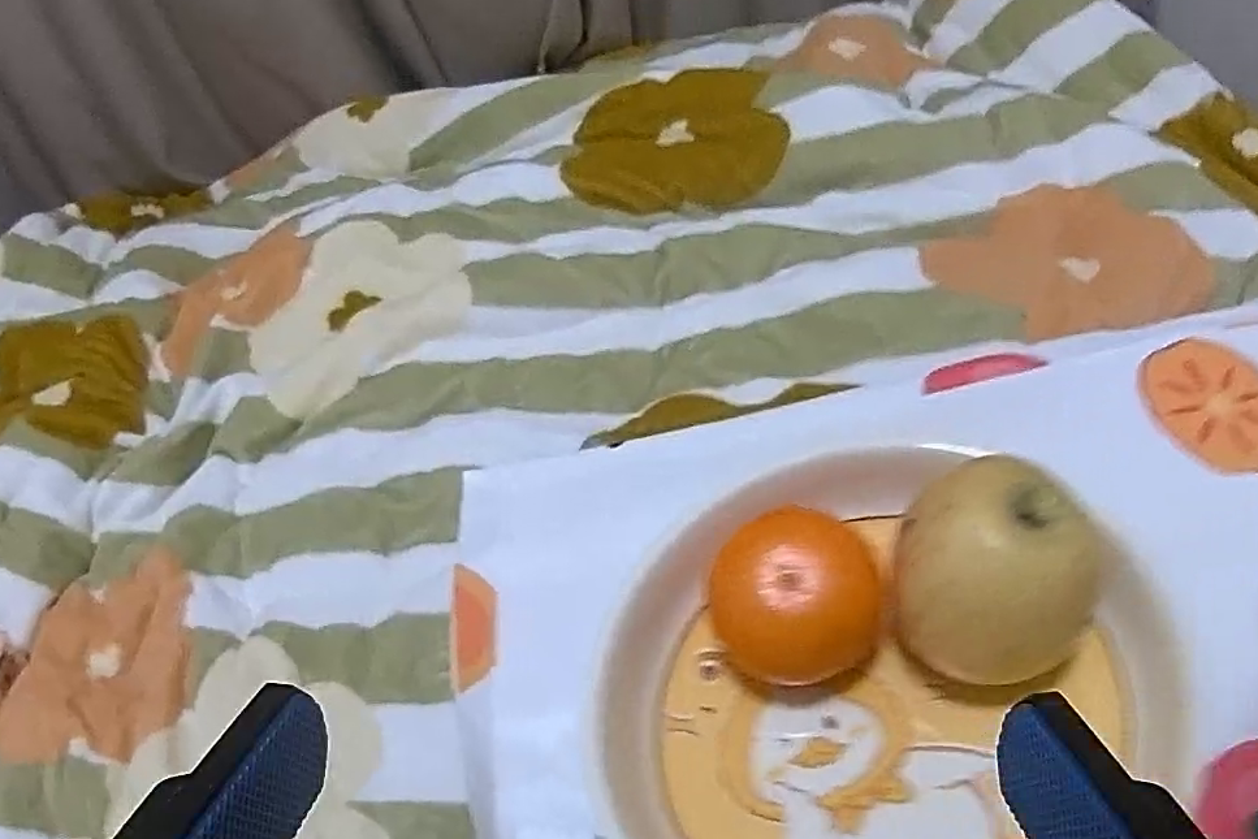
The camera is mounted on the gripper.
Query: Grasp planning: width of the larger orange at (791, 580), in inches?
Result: Around 2.1 inches.
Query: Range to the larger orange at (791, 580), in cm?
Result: Around 24.3 centimetres.
